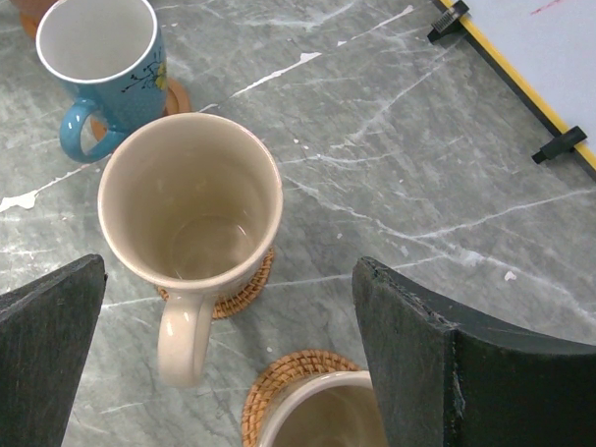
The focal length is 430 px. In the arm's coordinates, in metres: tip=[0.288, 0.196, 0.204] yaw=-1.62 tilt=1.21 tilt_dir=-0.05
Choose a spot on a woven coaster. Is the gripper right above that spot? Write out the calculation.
Woven coaster: pixel (307, 363)
Going straight down, the gripper lands at: (238, 321)
Gap right in the picture: about 0.052 m
Gap up in the picture: about -0.031 m
Picture right, in the arm's axes = (cos(yaw), sin(yaw)) = (cos(-1.62), sin(-1.62)) = (-0.049, -0.999)
Picture up, in the arm's axes = (-sin(yaw), cos(yaw)) = (0.999, -0.049)
Move = gap right * picture right + gap up * picture up = 0.052 * (-0.049, -0.999) + (-0.031) * (0.999, -0.049) = (-0.034, -0.050) m
Goal = tip + move = (0.288, 0.196) + (-0.034, -0.050) = (0.254, 0.146) m
Length of the move = sqrt((-0.034)^2 + (-0.050)^2) = 0.060 m
Lined up (within 0.02 m)? 0.060 >= 0.02, so no
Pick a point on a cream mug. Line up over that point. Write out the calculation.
Cream mug: pixel (191, 186)
Going straight down, the gripper lands at: (238, 321)
Gap right in the picture: about -0.030 m
Gap up in the picture: about 0.080 m
Picture right, in the arm's axes = (cos(yaw), sin(yaw)) = (cos(-1.62), sin(-1.62)) = (-0.049, -0.999)
Picture up, in the arm's axes = (-sin(yaw), cos(yaw)) = (0.999, -0.049)
Move = gap right * picture right + gap up * picture up = -0.030 * (-0.049, -0.999) + 0.080 * (0.999, -0.049) = (0.081, 0.026) m
Goal = tip + move = (0.288, 0.196) + (0.081, 0.026) = (0.369, 0.222) m
Length of the move = sqrt(0.081^2 + 0.026^2) = 0.085 m
Lined up before moving (within 0.02 m)? 0.085 >= 0.02, so no
